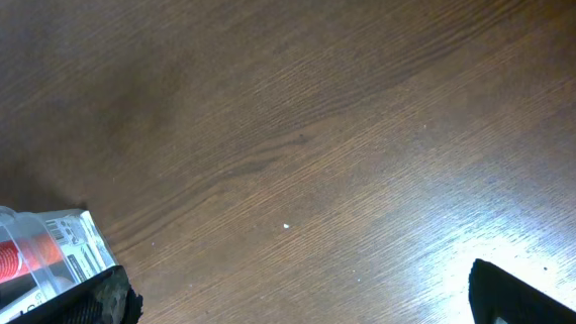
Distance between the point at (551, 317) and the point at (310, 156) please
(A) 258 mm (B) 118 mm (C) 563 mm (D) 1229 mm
A
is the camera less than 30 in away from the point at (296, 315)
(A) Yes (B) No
A
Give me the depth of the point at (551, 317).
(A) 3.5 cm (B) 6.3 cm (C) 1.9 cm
B
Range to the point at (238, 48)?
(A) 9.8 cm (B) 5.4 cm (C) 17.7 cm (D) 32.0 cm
D
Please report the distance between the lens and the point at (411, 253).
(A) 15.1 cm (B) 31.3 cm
B
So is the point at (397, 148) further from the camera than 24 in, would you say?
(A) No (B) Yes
A
